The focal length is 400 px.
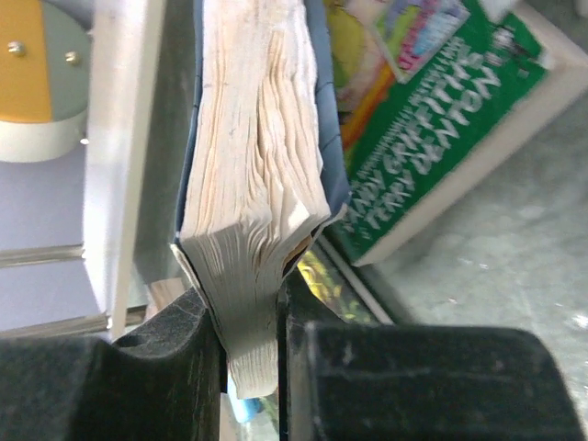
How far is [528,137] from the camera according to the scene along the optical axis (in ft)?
0.53

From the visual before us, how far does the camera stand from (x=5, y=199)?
74.5 cm

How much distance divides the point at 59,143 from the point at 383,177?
0.70 meters

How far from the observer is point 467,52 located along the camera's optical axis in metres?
0.15

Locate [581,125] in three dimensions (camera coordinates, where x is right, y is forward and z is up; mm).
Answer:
(107, 152, 36)

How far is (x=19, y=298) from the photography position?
28.61 inches

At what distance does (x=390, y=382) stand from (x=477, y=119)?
0.14 metres

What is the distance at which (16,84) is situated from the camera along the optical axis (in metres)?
0.58

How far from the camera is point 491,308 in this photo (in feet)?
0.60

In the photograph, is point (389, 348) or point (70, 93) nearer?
point (389, 348)

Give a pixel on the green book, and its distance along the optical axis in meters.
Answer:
(430, 101), 0.169 meters

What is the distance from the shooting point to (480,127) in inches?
6.00

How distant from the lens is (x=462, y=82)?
15.6 cm

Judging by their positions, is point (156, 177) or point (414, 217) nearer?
point (414, 217)

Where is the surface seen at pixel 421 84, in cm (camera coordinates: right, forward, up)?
(5.4, 17.2, 5.8)

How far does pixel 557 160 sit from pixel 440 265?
6.9 centimetres

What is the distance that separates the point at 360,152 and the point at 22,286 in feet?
2.57

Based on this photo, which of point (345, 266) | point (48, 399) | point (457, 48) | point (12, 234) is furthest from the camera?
point (12, 234)
